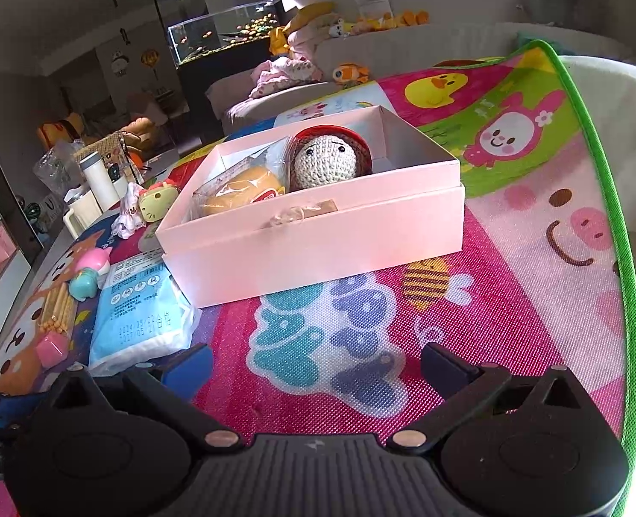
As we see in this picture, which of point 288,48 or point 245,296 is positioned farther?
point 288,48

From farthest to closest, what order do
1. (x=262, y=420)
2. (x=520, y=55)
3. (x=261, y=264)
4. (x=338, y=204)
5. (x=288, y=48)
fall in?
1. (x=288, y=48)
2. (x=520, y=55)
3. (x=261, y=264)
4. (x=338, y=204)
5. (x=262, y=420)

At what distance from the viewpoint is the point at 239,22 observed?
6.669 ft

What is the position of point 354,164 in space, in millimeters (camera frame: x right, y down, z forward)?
(29, -75, 246)

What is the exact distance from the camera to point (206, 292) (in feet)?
0.695

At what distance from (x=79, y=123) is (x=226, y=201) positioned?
2874mm

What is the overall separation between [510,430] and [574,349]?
0.115 m

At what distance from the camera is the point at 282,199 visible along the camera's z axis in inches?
6.98

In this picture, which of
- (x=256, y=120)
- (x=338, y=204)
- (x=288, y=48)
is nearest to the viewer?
(x=338, y=204)

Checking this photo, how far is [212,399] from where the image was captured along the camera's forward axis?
0.514ft

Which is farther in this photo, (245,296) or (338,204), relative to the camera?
(245,296)

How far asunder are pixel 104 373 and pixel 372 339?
167 mm

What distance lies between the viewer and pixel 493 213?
22.5 cm

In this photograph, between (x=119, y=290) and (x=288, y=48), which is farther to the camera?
(x=288, y=48)

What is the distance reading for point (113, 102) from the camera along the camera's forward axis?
3.900 m

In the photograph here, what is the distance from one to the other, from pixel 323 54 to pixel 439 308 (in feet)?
6.413

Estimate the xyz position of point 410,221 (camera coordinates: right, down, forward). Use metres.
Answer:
(0.057, -0.023, 0.189)

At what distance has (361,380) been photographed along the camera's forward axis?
0.488 ft

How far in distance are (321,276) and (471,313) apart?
9.8cm

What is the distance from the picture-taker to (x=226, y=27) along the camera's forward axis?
200.5cm

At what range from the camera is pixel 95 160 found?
674mm

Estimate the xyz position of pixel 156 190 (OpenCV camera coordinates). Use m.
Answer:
(-0.205, -0.088, 0.362)

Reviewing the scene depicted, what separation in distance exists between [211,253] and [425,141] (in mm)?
167
